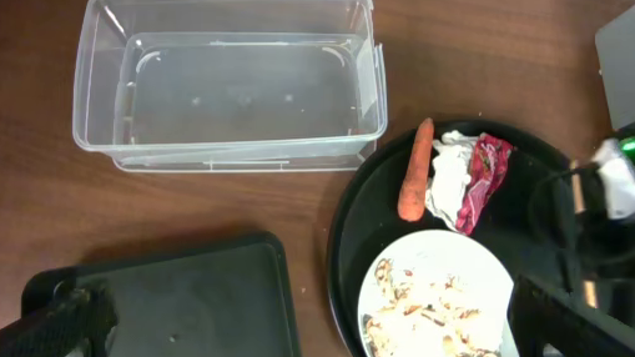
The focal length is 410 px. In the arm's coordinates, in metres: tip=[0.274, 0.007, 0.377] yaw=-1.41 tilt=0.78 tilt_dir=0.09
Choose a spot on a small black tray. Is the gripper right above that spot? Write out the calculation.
Small black tray: at (192, 316)
Where the gripper would land: (292, 290)
Gap right in the picture ≈ -0.110 m
Gap up in the picture ≈ -0.029 m
Picture right, in the arm's axes = (cos(yaw), sin(yaw)) = (cos(-1.41), sin(-1.41)) = (0.160, -0.987)
Picture up, in the arm's axes = (-sin(yaw), cos(yaw)) = (0.987, 0.160)
Move = gap right * picture right + gap up * picture up = -0.110 * (0.160, -0.987) + (-0.029) * (0.987, 0.160) = (-0.046, 0.104) m
New position = tip + move = (0.274, 0.007) + (-0.046, 0.104) = (0.228, 0.111) m
Length of the move = sqrt((-0.046)^2 + 0.104^2) = 0.114 m
Lined up (within 0.02 m)? 0.114 >= 0.02, so no
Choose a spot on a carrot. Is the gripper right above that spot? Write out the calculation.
Carrot: at (416, 166)
Where the gripper would land: (292, 290)
Gap right in the picture ≈ 0.143 m
Gap up in the picture ≈ 0.141 m
Picture right, in the arm's axes = (cos(yaw), sin(yaw)) = (cos(-1.41), sin(-1.41)) = (0.160, -0.987)
Picture up, in the arm's axes = (-sin(yaw), cos(yaw)) = (0.987, 0.160)
Move = gap right * picture right + gap up * picture up = 0.143 * (0.160, -0.987) + 0.141 * (0.987, 0.160) = (0.162, -0.119) m
New position = tip + move = (0.274, 0.007) + (0.162, -0.119) = (0.436, -0.112) m
Length of the move = sqrt(0.162^2 + (-0.119)^2) = 0.201 m
Lined up (within 0.02 m)? 0.201 >= 0.02, so no
